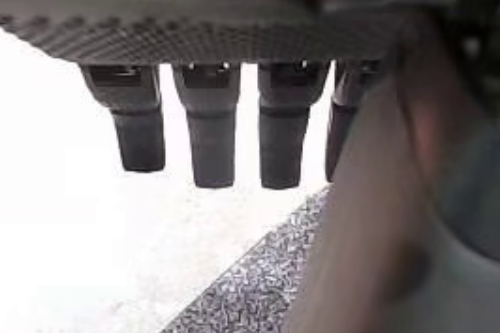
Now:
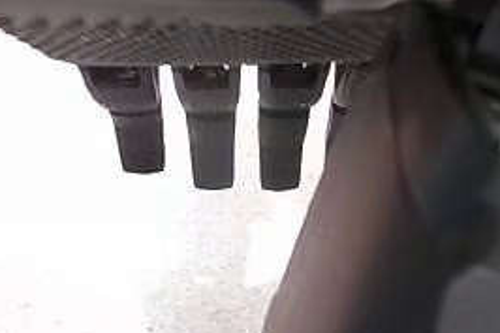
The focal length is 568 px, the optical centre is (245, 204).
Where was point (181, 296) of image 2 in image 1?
[70, 296]
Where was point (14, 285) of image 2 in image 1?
out of view
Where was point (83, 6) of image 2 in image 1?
on the gripper
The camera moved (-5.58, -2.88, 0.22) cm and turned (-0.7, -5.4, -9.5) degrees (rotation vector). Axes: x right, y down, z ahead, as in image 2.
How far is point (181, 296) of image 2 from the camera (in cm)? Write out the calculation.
Match in image 1: (70, 296)
Lens distortion: small
Corrected for the turn = (70, 296) rotated by (0.7, 5.4, 9.5) degrees = (115, 262)
Parallax in x = 115 - 181 = -66 px
Pixels from centre = 115 - 245 = -130 px
Depth = (focal length * move right - pixels from centre * move ahead) / parallax = (568 * (-5.58) - (-130) * 0.22) / (-66) = (-3169.44 - (-28.6)) / (-66) = -3140.84 / (-66) = 47.6 cm
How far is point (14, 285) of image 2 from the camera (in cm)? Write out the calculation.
Match in image 1: out of view, so can't triangulate
Depth by eye: about 47.9 cm
